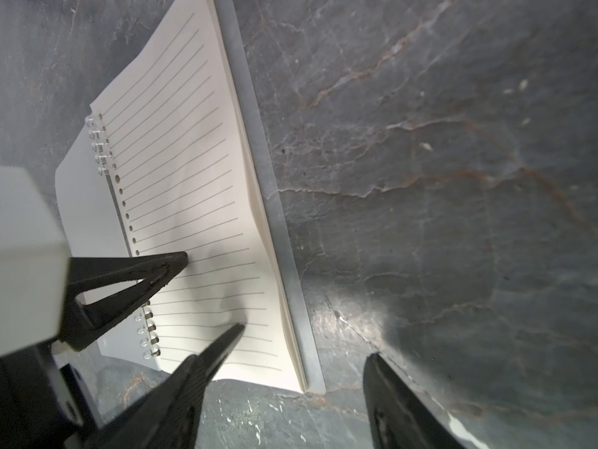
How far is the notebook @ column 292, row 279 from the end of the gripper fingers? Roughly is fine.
approximately 0.04 m
